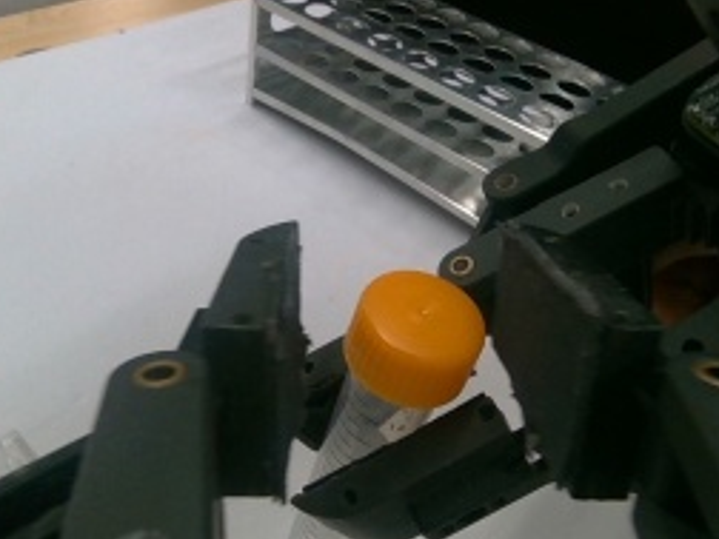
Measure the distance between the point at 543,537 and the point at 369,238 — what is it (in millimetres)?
166

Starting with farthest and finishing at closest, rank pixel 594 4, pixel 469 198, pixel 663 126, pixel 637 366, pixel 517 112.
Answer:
1. pixel 594 4
2. pixel 469 198
3. pixel 517 112
4. pixel 663 126
5. pixel 637 366

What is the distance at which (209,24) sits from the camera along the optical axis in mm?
483

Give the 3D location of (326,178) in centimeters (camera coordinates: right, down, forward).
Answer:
(-2.0, -5.3, 36.2)

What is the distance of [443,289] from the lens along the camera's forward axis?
0.100 metres

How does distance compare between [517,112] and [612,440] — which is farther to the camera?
[517,112]

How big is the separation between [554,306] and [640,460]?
0.069ft

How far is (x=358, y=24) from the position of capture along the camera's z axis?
35.0 cm

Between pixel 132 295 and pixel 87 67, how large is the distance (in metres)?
0.212

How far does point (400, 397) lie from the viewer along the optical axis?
9.9 cm

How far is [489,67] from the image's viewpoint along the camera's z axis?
13.31 inches

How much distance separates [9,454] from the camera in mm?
209

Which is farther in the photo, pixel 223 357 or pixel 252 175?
pixel 252 175

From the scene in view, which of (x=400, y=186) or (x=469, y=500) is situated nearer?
(x=469, y=500)

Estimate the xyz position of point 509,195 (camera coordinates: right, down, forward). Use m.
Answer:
(0.033, -0.016, 0.137)

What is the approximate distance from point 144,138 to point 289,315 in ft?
1.014

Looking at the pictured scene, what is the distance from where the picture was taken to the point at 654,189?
0.124 metres

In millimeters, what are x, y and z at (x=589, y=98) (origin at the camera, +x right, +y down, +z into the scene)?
(120, -90, 327)

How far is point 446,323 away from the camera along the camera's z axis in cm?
10.1

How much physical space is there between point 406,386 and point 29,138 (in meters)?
0.322

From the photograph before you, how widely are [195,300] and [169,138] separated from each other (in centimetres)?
13.2

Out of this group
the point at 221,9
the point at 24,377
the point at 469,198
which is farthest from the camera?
the point at 221,9

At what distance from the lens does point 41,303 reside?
0.260m
